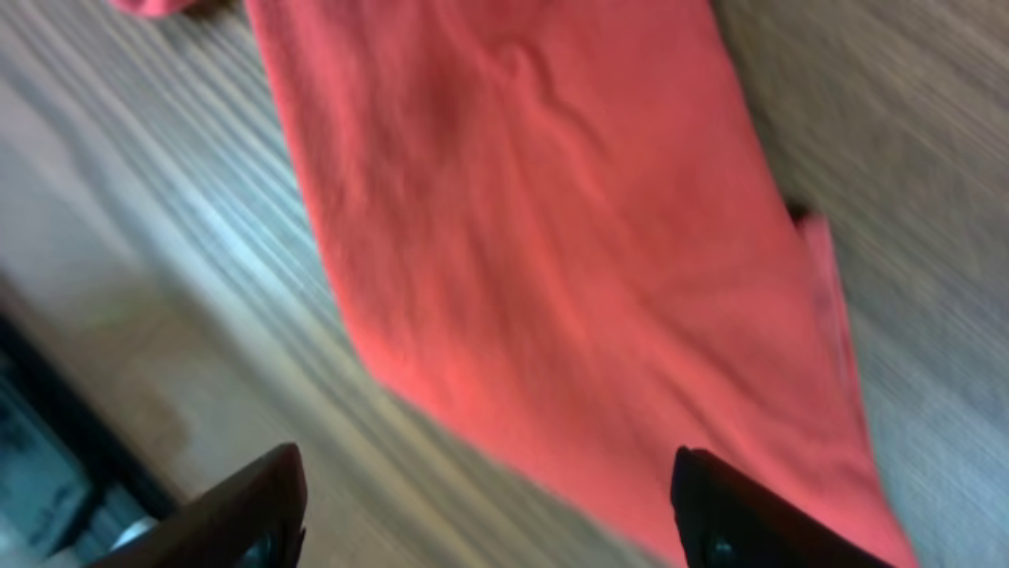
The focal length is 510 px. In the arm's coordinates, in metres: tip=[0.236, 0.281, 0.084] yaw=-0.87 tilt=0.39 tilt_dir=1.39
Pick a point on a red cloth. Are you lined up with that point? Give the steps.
Red cloth: pixel (590, 294)
Going straight down, the gripper lands at: (567, 344)
Offset right in the image ~ 0.008 m
Offset up in the image ~ 0.018 m
Image right, in the arm's axes = (cos(yaw), sin(yaw)) = (cos(-0.87), sin(-0.87)) = (0.645, -0.764)
Image up, in the arm's axes = (-sin(yaw), cos(yaw)) = (0.764, 0.645)
Move = offset right * image right + offset up * image up = 0.008 * (0.645, -0.764) + 0.018 * (0.764, 0.645) = (0.019, 0.005) m
Target = tip + move = (0.236, 0.281) + (0.019, 0.005) = (0.255, 0.286) m
Distance to move = sqrt(0.019**2 + 0.005**2) = 0.01965 m
Lined up (within 0.02 m)? 0.01965 < 0.02, so yes
